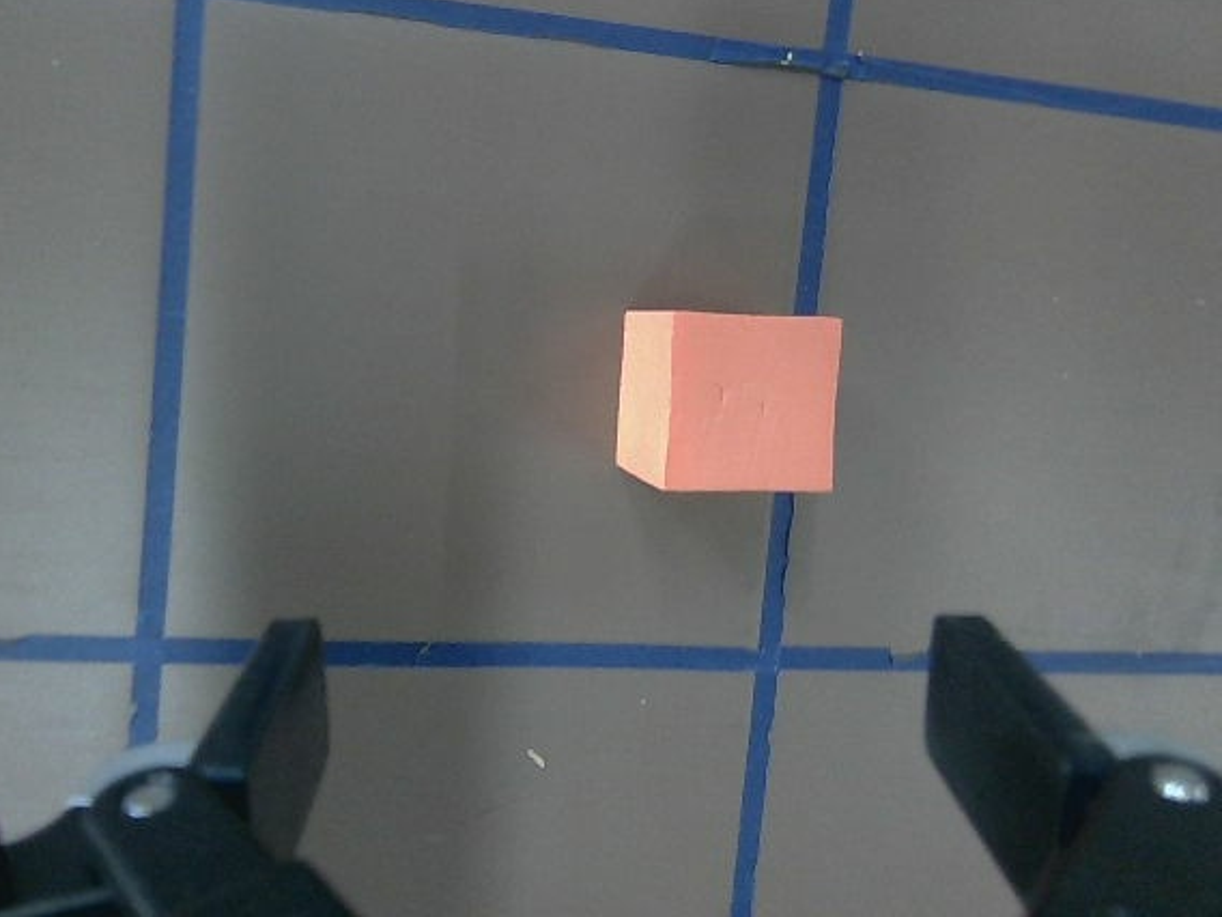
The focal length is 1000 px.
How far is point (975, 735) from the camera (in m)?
0.12
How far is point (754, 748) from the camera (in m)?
0.37
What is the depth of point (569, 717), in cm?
35.6
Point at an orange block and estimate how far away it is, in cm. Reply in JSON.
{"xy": [728, 394], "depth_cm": 30.0}
